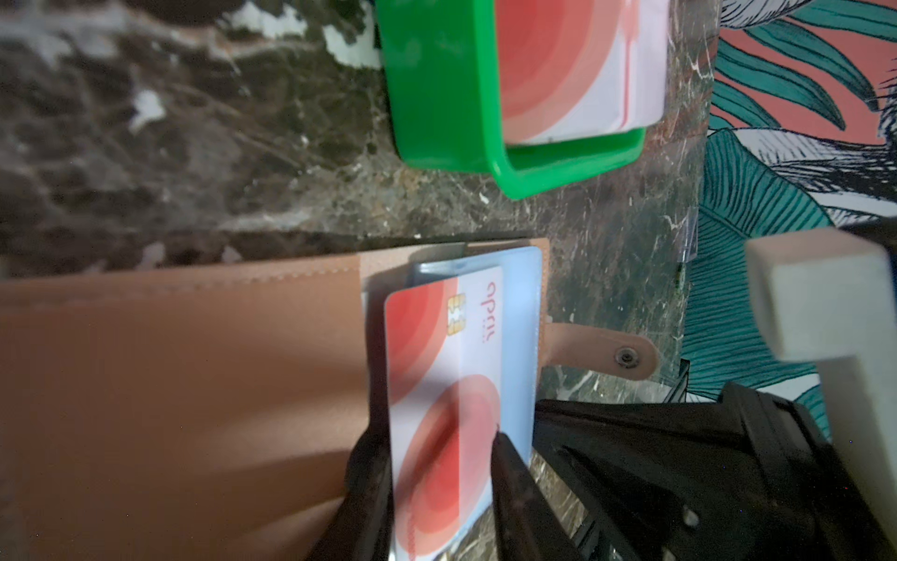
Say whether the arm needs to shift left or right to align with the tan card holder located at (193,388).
left

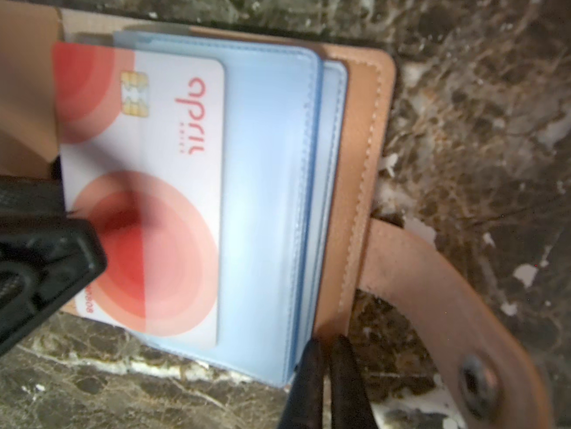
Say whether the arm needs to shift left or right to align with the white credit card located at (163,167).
left

